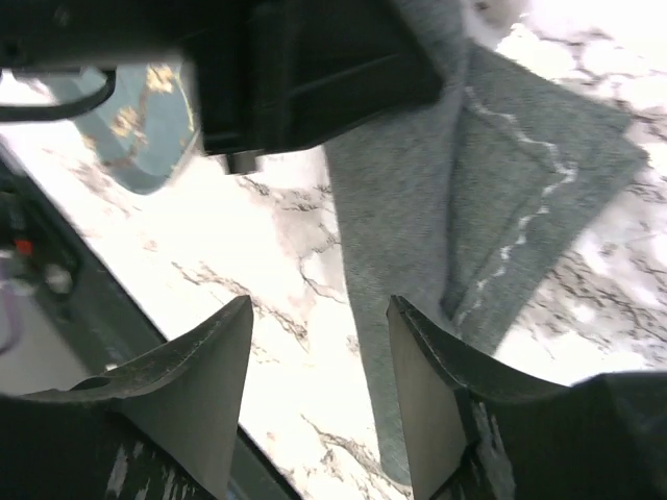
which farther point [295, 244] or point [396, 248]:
point [295, 244]
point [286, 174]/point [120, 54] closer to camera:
point [120, 54]
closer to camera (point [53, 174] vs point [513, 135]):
point [513, 135]
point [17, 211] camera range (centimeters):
38.9
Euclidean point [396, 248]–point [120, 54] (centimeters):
12.4
